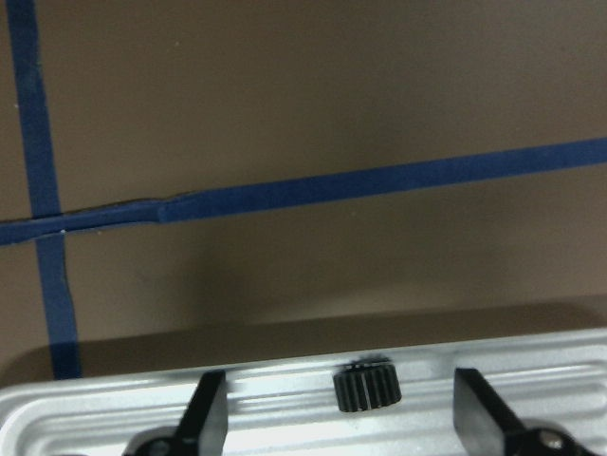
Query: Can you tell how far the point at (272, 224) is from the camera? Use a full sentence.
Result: The camera sees the point at (272, 224) at a depth of 0.162 meters.
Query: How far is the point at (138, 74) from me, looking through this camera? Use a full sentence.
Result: Measured from the camera, the point at (138, 74) is 0.161 meters away.
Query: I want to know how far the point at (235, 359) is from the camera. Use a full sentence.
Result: The photo places the point at (235, 359) at a depth of 0.159 meters.
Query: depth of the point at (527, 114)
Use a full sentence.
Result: The point at (527, 114) lies at roughly 0.169 meters from the camera.
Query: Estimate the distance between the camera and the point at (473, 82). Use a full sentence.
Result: Measured from the camera, the point at (473, 82) is 0.168 meters away.
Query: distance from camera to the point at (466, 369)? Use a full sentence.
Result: In camera coordinates, the point at (466, 369) has a depth of 0.148 meters.
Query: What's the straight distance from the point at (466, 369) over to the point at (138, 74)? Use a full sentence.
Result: The 3D distance between the point at (466, 369) and the point at (138, 74) comes to 0.156 meters.
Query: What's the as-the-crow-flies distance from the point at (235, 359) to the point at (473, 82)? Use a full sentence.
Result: As the crow flies, the point at (235, 359) to the point at (473, 82) is 0.137 meters.
